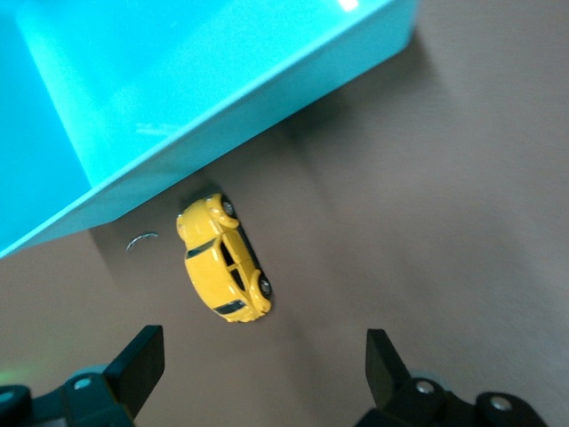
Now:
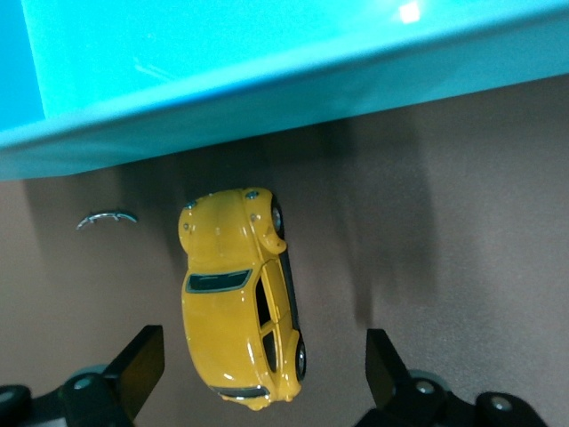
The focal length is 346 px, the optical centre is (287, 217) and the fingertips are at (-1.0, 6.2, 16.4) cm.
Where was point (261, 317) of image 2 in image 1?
[227, 261]
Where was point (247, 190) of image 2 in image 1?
[207, 196]
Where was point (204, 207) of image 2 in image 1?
[187, 213]
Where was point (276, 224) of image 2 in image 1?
[227, 210]
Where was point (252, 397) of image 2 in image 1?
[238, 309]
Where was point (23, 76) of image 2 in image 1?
[74, 169]
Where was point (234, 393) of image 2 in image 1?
[227, 309]
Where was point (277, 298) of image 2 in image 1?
[237, 250]
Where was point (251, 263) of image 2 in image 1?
[215, 235]
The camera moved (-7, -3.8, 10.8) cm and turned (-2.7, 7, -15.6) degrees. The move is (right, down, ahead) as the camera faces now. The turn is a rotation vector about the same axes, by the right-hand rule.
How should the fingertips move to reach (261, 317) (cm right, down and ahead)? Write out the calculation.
In image 1: (227, 261)
Lens distortion: small
Corrected for the turn = (227, 261) rotated by (2.7, -7, 15.6) degrees = (175, 222)
Shift in y = 222 - 317 = -95 px
Pixels from centre = 222 - 217 = 5 px
Depth = (focal length * move down - pixels from centre * move ahead) / shift = (346 * (-3.8) - 5 * 10.8) / (-95) = (-1314.8 - 54) / (-95) = -1368.8 / (-95) = 14.4 cm
Right of the camera = (x - centre x) * depth / focal length = (261 - 287) * 14.4 / 346 = -1.1 cm
Down from the camera = (y - centre y) * depth / focal length = (317 - 217) * 14.4 / 346 = 4.2 cm
From the fingertips = (right, down, depth) - fingertips = (-1.1, 4.2, 14.4) - (-1.0, 6.2, 16.4) = (-0.1, -2.0, -2.0) cm
Is that point where the fingertips would close? no
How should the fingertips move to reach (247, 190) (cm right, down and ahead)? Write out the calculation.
In image 1: (207, 196)
Lens distortion: small
Corrected for the turn = (207, 196) rotated by (2.7, -7, 15.6) degrees = (172, 151)
Shift in x = 172 - 247 = -75 px
Pixels from centre = 172 - 287 = -115 px
Depth = (focal length * move right - pixels from centre * move ahead) / shift = (346 * (-7) - (-115) * 10.8) / (-75) = (-2422 - (-1242)) / (-75) = -1180 / (-75) = 15.7 cm
Right of the camera = (x - centre x) * depth / focal length = (247 - 287) * 15.7 / 346 = -1.8 cm
Down from the camera = (y - centre y) * depth / focal length = (190 - 217) * 15.7 / 346 = -1.2 cm
From the fingertips = (right, down, depth) - fingertips = (-1.8, -1.2, 15.7) - (-1.0, 6.2, 16.4) = (-0.8, -7.4, -0.7) cm
Is that point where the fingertips would close? no
